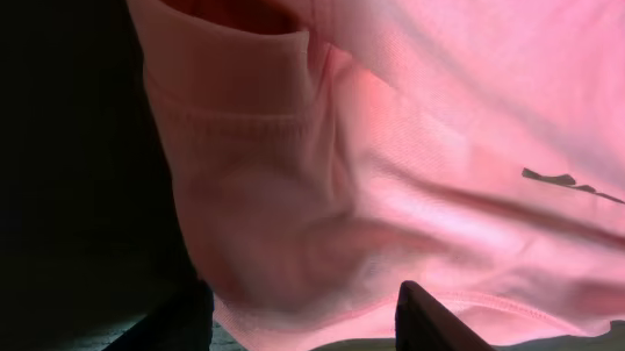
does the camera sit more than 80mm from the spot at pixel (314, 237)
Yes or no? yes
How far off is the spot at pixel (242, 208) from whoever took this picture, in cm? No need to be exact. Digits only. 9
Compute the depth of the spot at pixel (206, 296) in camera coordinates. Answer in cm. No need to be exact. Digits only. 9
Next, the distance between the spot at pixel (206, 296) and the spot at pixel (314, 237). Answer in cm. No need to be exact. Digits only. 3
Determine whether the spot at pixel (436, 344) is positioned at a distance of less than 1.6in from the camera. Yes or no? no
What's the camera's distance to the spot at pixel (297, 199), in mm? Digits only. 102
